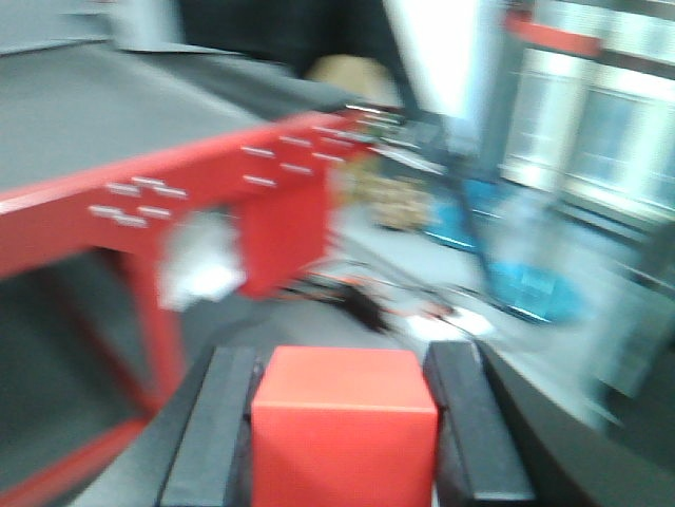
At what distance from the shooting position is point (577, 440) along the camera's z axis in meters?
0.078

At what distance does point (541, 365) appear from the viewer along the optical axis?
62.08 inches

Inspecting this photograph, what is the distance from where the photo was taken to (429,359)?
0.106 m

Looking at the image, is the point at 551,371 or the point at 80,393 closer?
the point at 80,393

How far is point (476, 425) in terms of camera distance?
0.087m

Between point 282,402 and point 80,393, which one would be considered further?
point 80,393

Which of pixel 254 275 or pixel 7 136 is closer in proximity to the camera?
pixel 7 136

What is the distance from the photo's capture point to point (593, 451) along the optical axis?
7.5cm

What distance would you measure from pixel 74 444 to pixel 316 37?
1.042m

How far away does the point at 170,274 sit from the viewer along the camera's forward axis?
104.5 centimetres

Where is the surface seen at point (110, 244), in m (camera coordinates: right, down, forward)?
(-0.343, 0.014, 0.788)

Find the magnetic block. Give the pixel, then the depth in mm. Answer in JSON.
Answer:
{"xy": [344, 428], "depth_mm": 94}

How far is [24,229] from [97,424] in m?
0.687

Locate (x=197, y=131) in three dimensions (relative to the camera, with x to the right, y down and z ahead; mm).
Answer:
(-263, -195, 980)

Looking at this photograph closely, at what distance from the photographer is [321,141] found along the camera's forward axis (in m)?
1.091

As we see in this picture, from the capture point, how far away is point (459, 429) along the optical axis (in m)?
0.087

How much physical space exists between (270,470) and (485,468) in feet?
0.128

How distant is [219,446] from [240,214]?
0.984 meters
